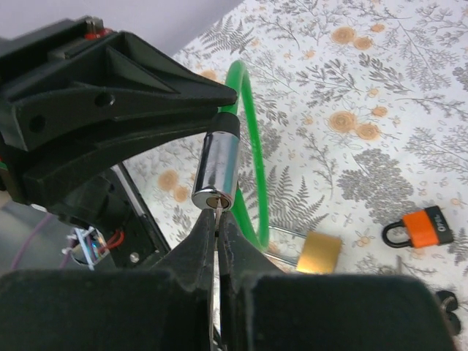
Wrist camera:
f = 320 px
A grasp on the padlock at 426,226 requires a jaw opening of about 4 centimeters.
Along the camera's viewing axis, the cylinder is 16 centimeters out.
The cylinder at 217,168 and the padlock at 426,226 sit about 34 centimeters from each other.
